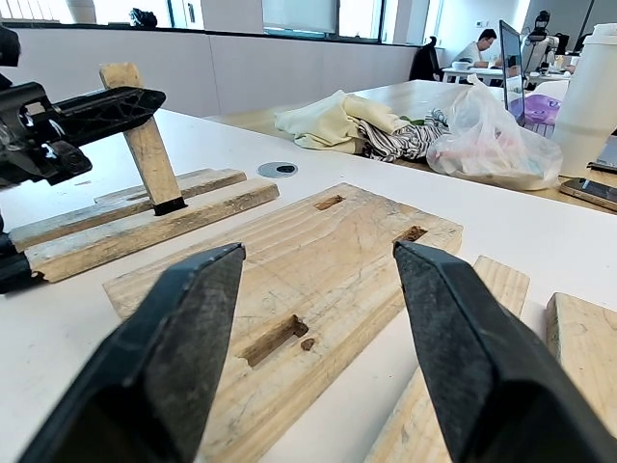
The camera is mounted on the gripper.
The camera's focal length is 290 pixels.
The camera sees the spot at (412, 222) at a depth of 10 inches.
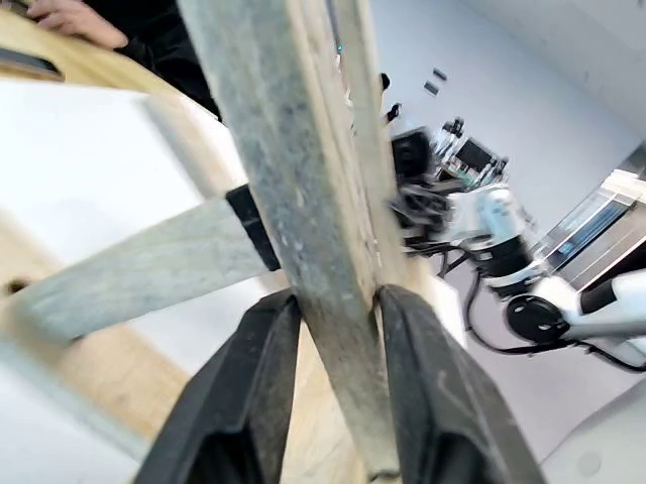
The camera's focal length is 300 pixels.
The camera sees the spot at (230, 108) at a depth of 3 inches.
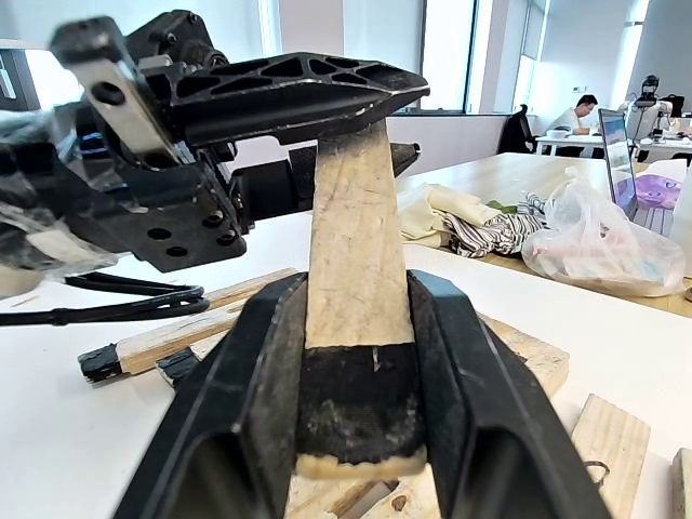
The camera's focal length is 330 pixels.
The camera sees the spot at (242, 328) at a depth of 3 inches.
